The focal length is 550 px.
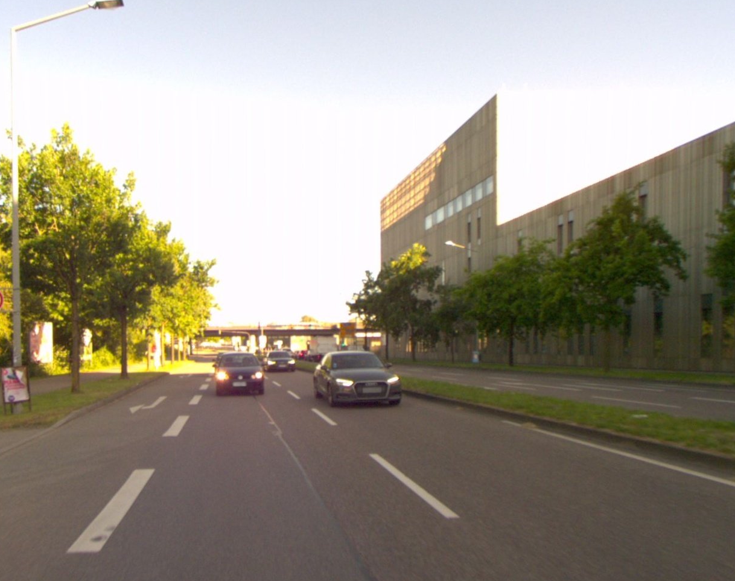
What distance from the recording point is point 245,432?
10.3m

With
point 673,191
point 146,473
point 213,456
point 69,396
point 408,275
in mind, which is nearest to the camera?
point 146,473

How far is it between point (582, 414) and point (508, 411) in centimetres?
126

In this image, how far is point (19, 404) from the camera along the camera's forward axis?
1168 cm

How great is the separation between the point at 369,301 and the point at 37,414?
59732 mm

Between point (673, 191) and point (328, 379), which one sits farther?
point (673, 191)

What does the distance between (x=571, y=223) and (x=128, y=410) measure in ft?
140

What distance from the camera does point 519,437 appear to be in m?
9.90

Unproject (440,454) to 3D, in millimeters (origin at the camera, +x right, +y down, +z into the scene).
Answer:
(999, 2464, 8435)

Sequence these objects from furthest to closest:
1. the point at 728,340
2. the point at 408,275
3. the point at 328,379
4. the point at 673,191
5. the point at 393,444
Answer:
the point at 408,275 → the point at 673,191 → the point at 728,340 → the point at 328,379 → the point at 393,444

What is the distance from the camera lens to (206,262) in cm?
4497

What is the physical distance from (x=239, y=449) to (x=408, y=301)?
172 feet

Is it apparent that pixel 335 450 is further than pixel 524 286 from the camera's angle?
No

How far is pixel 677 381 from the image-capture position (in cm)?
2699

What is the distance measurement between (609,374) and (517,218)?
92.6 ft

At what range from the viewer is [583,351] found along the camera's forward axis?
4723 centimetres

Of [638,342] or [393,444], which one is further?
[638,342]

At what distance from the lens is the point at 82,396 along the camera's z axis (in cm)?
1693

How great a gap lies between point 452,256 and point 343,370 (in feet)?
187

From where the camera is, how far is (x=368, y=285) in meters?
72.5

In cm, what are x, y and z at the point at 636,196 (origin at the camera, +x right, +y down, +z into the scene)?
(1359, -467, 3455)

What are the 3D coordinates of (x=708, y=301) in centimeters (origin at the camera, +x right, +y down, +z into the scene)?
(1855, 97, 3704)

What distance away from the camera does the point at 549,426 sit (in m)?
10.2
